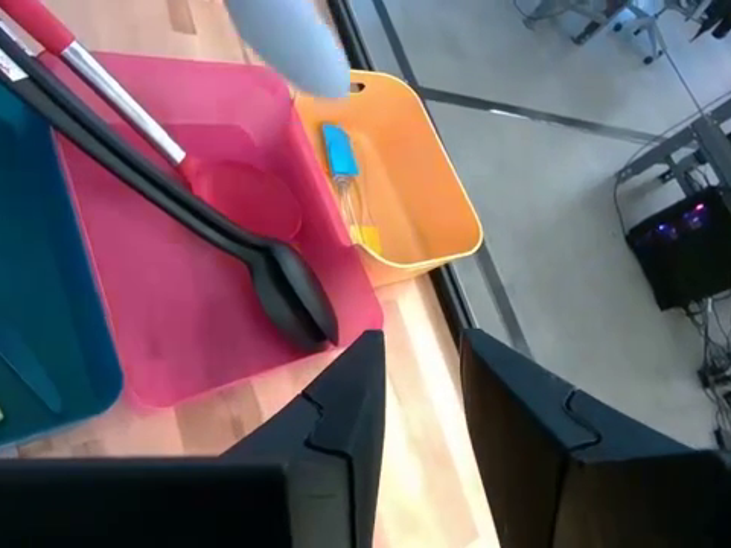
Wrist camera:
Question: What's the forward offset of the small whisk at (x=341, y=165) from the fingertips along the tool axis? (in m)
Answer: 0.399

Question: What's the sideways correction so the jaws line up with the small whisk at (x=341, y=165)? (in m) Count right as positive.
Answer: -0.054

